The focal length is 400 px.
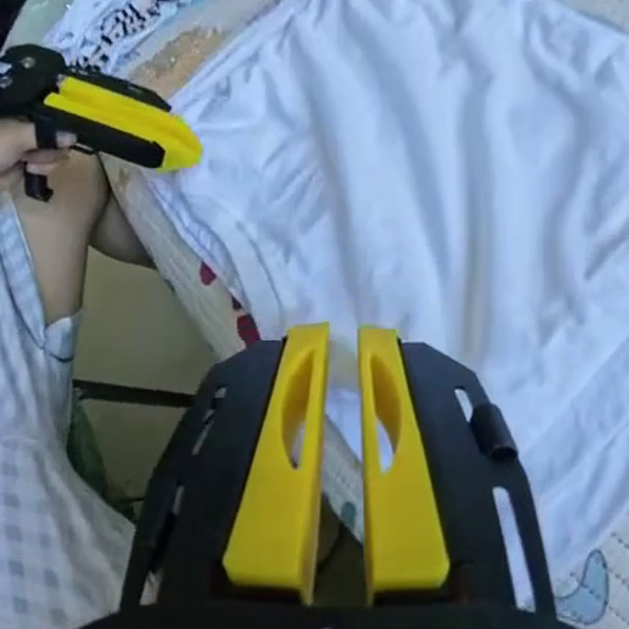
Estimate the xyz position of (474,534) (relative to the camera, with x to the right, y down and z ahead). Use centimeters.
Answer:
(2.7, 3.8, 5.9)

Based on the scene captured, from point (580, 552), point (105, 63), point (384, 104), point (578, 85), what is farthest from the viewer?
point (105, 63)

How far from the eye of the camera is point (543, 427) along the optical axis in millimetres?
169

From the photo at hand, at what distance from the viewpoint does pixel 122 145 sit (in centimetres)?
24.6

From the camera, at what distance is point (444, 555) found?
57 mm

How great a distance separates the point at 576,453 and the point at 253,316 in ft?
0.692

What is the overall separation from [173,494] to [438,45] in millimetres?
356

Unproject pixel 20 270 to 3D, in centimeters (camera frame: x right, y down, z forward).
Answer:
(-30.0, -4.8, 35.3)

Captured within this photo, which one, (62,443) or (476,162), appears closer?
(476,162)

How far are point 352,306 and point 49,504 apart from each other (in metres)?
0.240

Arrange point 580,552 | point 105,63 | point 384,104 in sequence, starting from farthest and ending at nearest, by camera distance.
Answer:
point 105,63, point 384,104, point 580,552

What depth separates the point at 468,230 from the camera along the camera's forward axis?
0.723 feet

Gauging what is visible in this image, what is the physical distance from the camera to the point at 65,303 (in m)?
0.401

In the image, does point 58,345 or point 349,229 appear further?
point 58,345

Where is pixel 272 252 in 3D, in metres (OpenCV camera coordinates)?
(-0.030, -0.044, 0.280)

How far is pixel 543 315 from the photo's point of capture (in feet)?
0.605

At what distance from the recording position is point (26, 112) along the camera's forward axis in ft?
0.721

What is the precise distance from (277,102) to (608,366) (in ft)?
1.075

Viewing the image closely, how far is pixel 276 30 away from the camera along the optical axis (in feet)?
1.288

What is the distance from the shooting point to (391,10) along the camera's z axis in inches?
12.75

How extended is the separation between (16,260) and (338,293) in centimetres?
34.3

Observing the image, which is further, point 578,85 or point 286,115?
point 286,115

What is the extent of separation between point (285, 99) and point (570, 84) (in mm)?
234
